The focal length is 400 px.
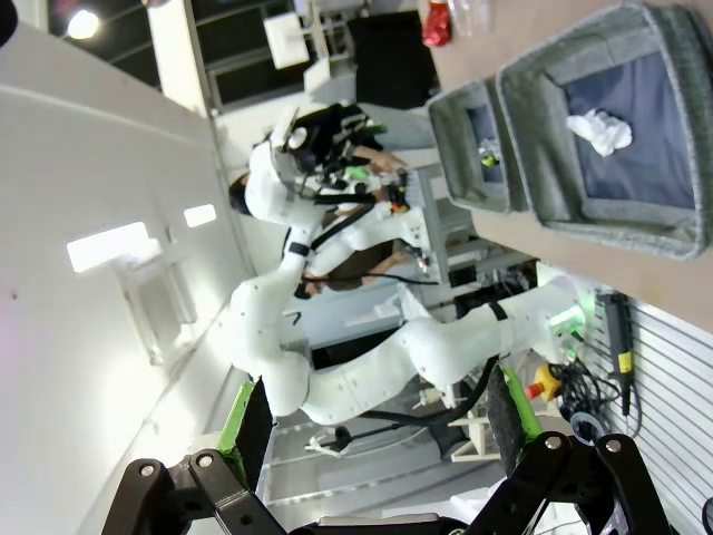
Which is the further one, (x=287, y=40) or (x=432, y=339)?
(x=287, y=40)

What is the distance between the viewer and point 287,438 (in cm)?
487.3

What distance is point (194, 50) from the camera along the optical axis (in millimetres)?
5013

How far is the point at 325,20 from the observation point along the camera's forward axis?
3.887 metres

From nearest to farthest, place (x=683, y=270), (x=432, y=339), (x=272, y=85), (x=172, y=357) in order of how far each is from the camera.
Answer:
(x=683, y=270)
(x=432, y=339)
(x=172, y=357)
(x=272, y=85)

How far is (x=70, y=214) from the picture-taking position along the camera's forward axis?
1891mm

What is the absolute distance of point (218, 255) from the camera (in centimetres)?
441.9

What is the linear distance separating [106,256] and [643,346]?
8.465 ft

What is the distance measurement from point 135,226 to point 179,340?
912mm

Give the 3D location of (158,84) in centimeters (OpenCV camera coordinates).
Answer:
(-283.7, -281.0, 500.1)

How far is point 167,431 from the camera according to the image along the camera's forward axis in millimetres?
2274

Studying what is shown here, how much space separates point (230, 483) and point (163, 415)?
2.625 m

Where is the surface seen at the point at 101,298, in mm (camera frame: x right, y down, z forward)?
(-1439, 121, 2023)

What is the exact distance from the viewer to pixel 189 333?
10.183 ft

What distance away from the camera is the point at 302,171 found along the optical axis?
746 millimetres

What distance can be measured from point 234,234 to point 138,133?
242.8 centimetres

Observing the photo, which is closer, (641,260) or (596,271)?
(641,260)

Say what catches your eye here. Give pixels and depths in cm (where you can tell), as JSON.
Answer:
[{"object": "white paper ball", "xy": [599, 129], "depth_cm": 37.7}, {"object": "grey woven basket", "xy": [606, 219]}]
